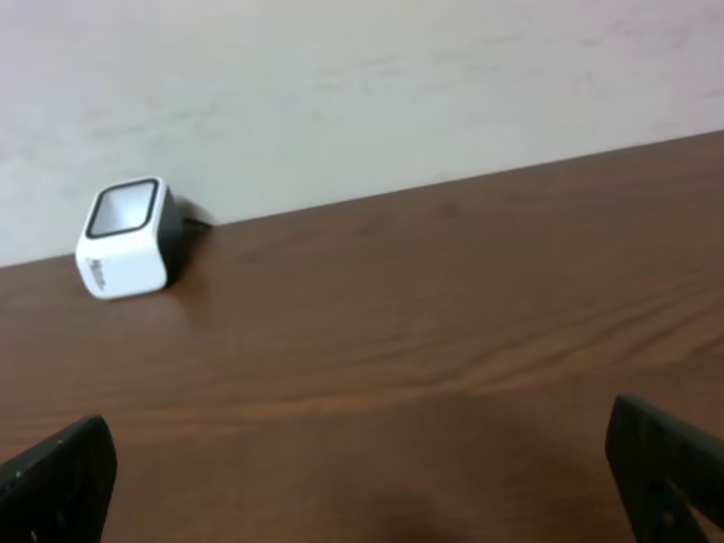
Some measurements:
Camera-to-spot at pixel [397, 489] range? (in cm) Number only.
26.8
Can you tell how far the spot at pixel [217, 447] is from the camera? (in cm) Number only.
31.5
How far into the scene is the spot at pixel [444, 207], counting from the camera? (in cm) Number only.
54.8
How far from the camera would you say the spot at pixel [644, 341] is? (in cm) Number only.
33.0
